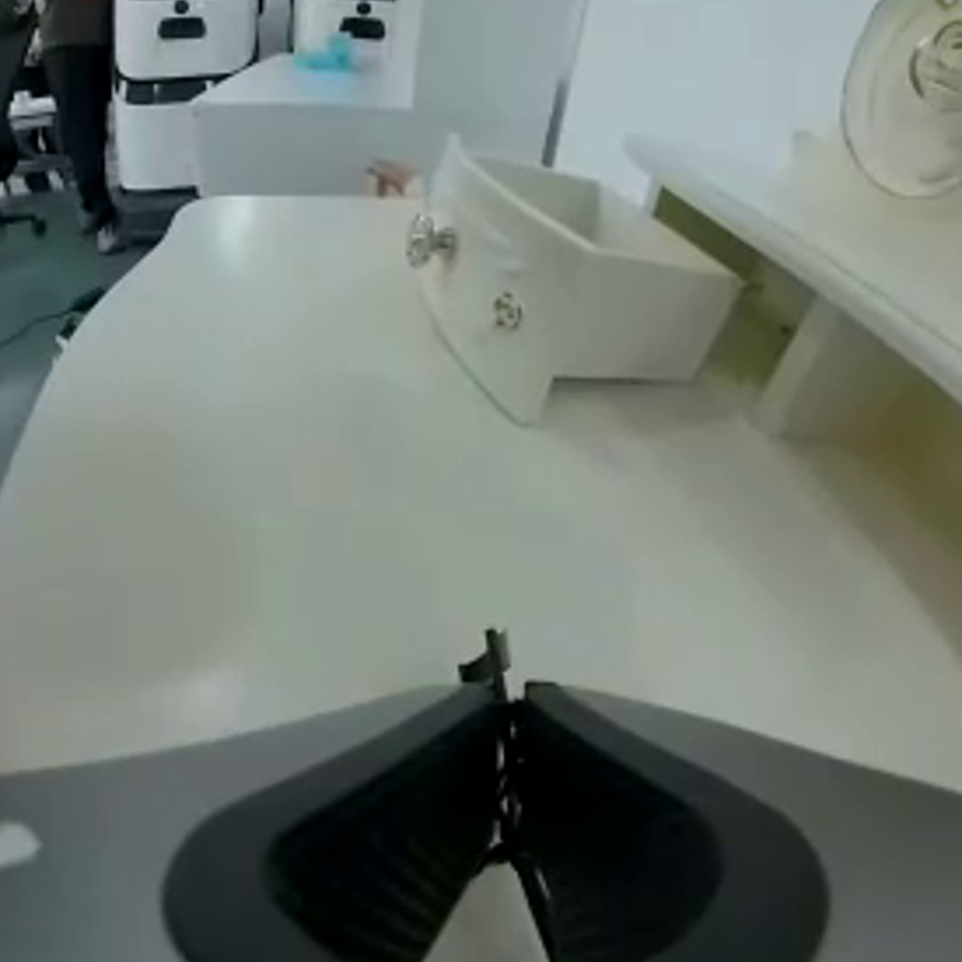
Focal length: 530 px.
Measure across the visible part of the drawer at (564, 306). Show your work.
Actual size ≈ 16.1 cm
Endpoints: (413, 222), (691, 376)
Size in the image = √((691 − 413)² + (376 − 222)²) = 318 px
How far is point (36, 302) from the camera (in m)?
1.524
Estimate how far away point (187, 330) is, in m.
0.250
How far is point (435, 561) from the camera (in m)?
0.176
